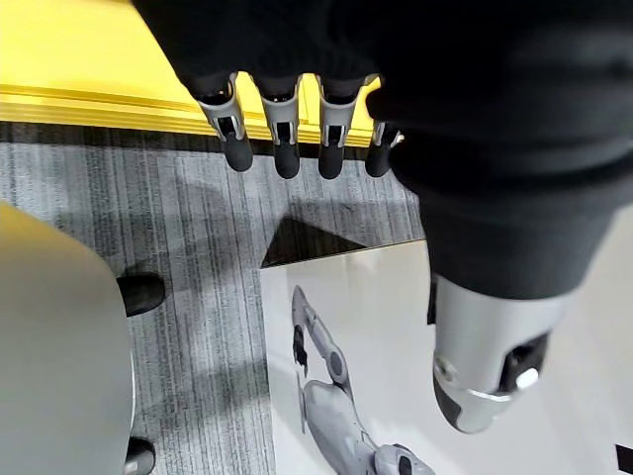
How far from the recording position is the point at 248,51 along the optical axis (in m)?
0.073

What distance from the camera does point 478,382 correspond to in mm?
81

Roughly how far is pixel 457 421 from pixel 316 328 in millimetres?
303

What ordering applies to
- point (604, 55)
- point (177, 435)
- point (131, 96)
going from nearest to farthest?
point (604, 55), point (131, 96), point (177, 435)

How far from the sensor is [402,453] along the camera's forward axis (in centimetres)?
26.8

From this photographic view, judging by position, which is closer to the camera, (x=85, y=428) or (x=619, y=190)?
(x=619, y=190)

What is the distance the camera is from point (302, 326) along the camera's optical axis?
43.2cm

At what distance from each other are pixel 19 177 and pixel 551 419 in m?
0.708

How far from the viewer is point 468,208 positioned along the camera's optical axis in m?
0.059

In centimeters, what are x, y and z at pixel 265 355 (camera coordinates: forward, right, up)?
(59.6, -12.5, -22.4)

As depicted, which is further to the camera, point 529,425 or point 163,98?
point 163,98

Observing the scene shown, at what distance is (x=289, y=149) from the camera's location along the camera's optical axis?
15.7 cm

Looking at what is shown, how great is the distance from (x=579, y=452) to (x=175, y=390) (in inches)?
22.81

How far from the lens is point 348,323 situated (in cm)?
33.0

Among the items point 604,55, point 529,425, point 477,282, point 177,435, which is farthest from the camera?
point 177,435

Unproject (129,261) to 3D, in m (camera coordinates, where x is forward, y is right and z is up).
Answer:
(0.521, -0.350, -0.031)

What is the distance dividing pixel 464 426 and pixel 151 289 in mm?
542

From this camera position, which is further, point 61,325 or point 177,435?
point 177,435

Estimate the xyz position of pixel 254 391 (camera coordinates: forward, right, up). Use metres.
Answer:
(0.584, -0.144, -0.291)

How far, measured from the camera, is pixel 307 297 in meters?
0.414

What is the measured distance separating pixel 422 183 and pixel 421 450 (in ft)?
0.881

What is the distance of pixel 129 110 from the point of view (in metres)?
0.380

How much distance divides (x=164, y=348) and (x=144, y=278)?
13.3 centimetres
